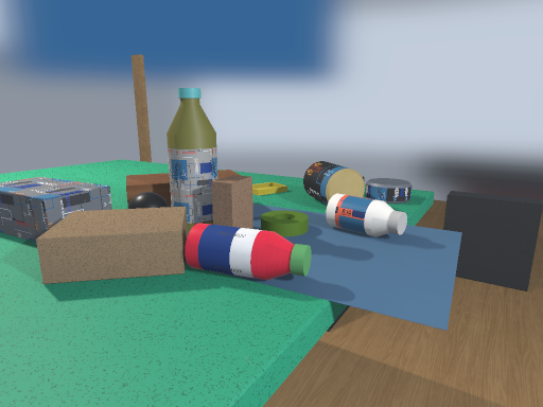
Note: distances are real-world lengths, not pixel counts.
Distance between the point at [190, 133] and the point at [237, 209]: 119mm
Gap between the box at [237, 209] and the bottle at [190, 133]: 28mm
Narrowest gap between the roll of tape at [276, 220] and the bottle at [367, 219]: 26mm
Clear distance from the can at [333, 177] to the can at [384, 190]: 45mm
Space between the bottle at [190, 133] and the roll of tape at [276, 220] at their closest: 63mm
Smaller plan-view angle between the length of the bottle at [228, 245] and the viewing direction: 70 degrees
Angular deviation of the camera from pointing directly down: 76 degrees
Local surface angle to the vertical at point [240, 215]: 0 degrees
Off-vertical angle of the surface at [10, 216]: 0 degrees
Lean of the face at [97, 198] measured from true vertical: 0 degrees
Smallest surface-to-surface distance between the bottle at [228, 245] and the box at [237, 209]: 50mm
